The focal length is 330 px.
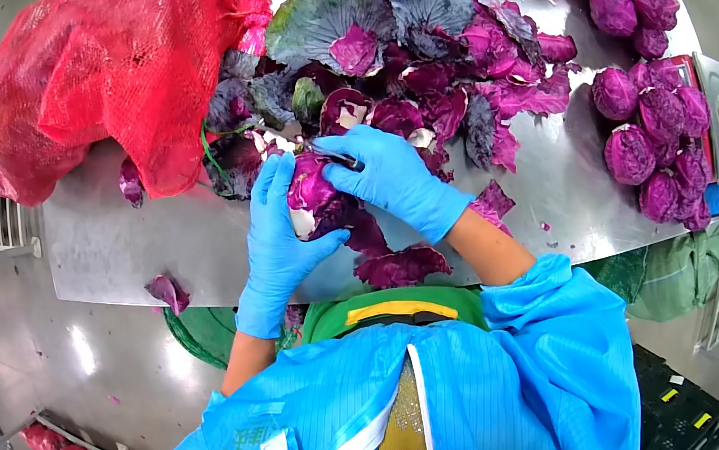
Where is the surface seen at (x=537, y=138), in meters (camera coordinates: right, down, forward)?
(0.292, -0.138, 0.458)

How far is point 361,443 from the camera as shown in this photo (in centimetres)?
16.1

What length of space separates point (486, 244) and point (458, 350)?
4.95 inches

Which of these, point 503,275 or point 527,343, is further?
point 503,275

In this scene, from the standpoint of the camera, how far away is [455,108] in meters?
0.422

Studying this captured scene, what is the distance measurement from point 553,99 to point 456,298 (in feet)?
1.140

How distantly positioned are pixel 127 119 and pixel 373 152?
0.261 meters

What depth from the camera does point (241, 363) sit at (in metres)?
0.349

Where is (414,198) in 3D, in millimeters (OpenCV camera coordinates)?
(53, -25, 308)

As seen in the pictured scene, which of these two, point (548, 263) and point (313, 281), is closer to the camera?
point (548, 263)

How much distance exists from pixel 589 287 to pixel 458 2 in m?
0.390

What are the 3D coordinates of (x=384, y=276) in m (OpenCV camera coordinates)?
(0.036, 0.075, 0.466)

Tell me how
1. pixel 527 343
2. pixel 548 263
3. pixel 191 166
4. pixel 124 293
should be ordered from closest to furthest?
pixel 527 343 → pixel 548 263 → pixel 191 166 → pixel 124 293

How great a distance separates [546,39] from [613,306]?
1.463 ft

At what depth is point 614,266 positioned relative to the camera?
0.829m

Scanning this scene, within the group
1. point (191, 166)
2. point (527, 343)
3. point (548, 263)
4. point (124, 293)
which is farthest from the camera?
point (124, 293)

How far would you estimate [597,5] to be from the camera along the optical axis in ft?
1.224

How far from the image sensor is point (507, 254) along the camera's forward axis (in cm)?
31.0

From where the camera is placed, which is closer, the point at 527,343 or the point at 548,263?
the point at 527,343

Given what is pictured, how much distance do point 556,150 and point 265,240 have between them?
1.541ft

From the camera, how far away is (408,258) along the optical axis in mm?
465

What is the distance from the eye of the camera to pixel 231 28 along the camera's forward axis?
414 mm

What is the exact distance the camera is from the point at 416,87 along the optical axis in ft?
1.379
